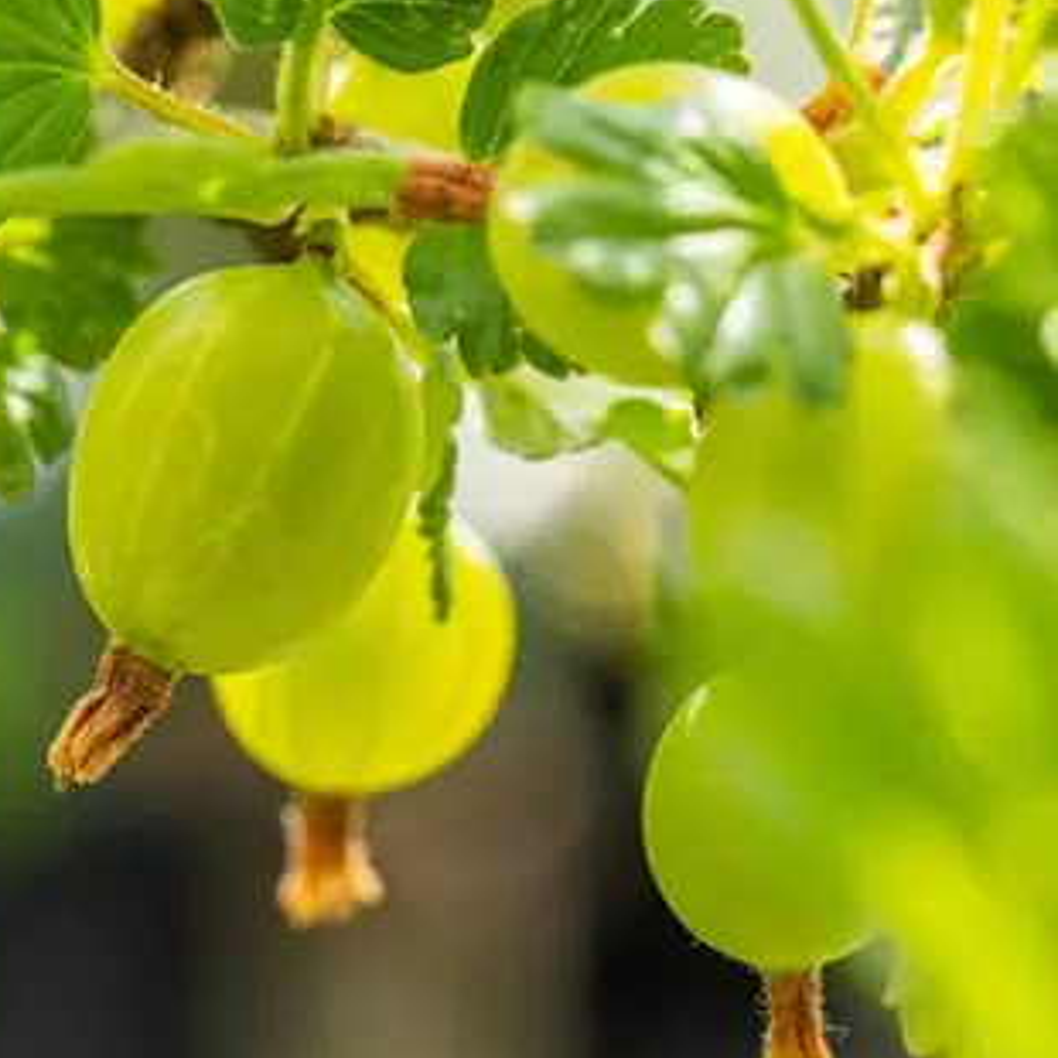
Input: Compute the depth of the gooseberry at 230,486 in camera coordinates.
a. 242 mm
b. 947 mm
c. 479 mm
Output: a. 242 mm
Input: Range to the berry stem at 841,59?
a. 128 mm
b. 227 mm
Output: b. 227 mm
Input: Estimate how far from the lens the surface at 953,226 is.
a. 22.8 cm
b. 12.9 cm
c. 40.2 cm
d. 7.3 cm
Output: a. 22.8 cm
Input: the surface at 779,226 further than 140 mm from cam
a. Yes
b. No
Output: a. Yes
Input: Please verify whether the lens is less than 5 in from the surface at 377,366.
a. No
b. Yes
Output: a. No
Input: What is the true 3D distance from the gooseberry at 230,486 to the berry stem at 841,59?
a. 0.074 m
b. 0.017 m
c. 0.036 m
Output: c. 0.036 m
